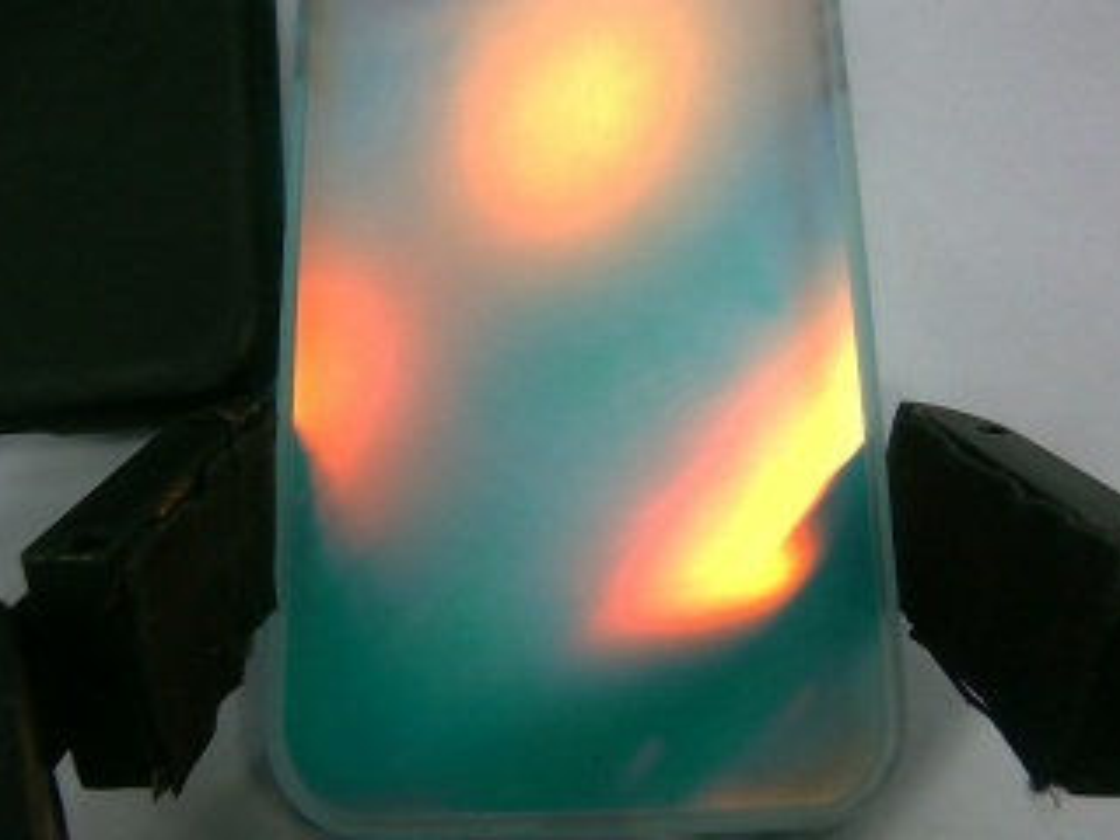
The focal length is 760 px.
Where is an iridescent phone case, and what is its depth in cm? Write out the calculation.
Location: (579, 652)
Endpoints: (292, 418), (873, 418)
Span in pixels = 873 - 292 = 581 px
Real span ≈ 6.6 cm
Distance from the camera = focal length * real span / span in pixels = 760 * 6.6 / 581 = 8.6 cm
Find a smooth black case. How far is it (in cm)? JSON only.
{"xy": [29, 166], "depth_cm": 9.6}
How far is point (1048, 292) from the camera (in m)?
0.105
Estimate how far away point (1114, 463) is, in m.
0.101
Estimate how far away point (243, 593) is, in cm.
7.5
